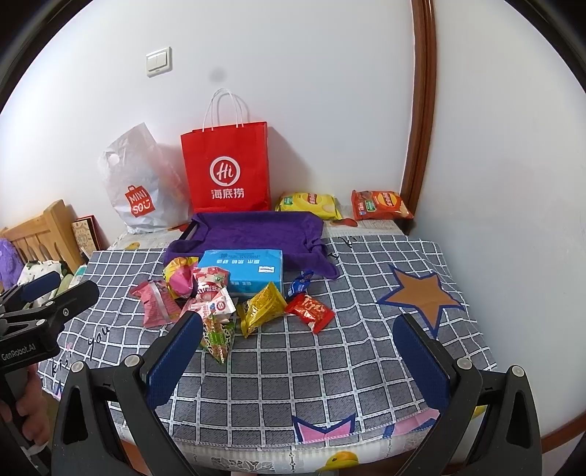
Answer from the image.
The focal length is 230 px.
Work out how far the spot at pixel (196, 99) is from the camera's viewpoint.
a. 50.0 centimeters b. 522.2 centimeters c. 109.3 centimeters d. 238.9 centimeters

a. 50.0 centimeters

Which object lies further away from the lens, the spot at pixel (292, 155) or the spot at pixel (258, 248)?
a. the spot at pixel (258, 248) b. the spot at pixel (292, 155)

b. the spot at pixel (292, 155)

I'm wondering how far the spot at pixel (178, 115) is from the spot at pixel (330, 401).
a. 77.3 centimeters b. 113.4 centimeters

a. 77.3 centimeters

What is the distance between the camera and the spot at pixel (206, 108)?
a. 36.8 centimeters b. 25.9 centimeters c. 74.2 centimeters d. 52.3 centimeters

d. 52.3 centimeters

